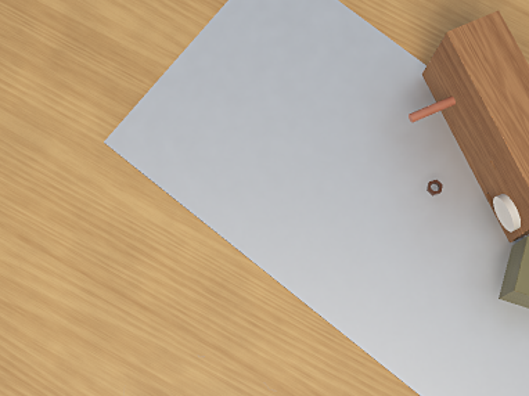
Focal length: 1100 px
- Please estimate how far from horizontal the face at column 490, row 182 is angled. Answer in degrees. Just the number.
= 90
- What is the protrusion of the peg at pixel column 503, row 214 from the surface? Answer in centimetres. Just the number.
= 0.7
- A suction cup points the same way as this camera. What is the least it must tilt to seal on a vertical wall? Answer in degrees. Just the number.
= 76
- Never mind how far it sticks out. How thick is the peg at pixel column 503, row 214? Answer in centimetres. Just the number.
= 3.4
